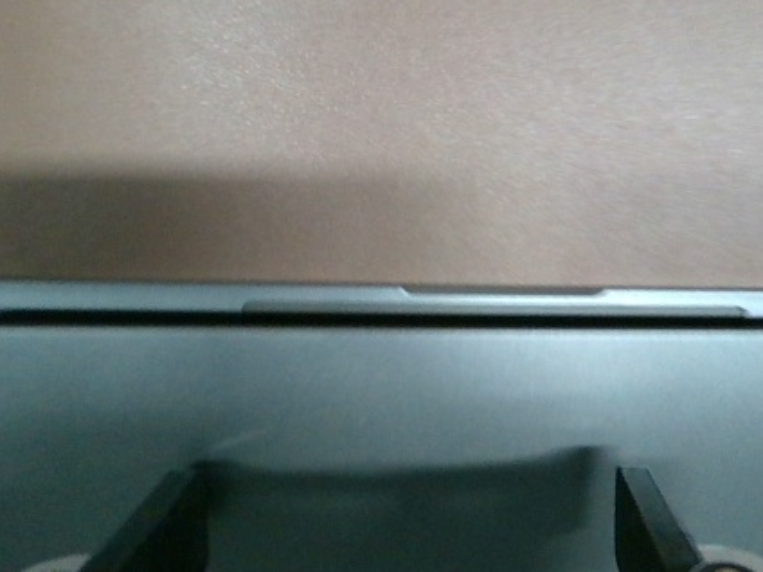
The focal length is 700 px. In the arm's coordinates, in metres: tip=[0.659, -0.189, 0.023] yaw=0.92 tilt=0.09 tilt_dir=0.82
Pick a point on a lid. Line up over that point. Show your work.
Lid: at (452, 411)
Spot straight below the gripper: (413, 482)
Gap right in the image ≈ 0.009 m
Gap up in the image ≈ 0.017 m
Image right, in the arm's axes = (cos(yaw), sin(yaw)) = (cos(0.92), sin(0.92)) = (0.606, 0.796)
Image up, in the arm's axes = (-sin(yaw), cos(yaw)) = (-0.796, 0.606)
Move = gap right × image right + gap up × image up = 0.009 × (0.606, 0.796) + 0.017 × (-0.796, 0.606) = (-0.008, 0.017) m
Target = tip + move = (0.659, -0.189) + (-0.008, 0.017) = (0.651, -0.172) m
Distance to move = √((-0.008)² + 0.017²) = 0.019 m
Lined up before the move (within 0.02 m)? 0.019 < 0.02, so yes
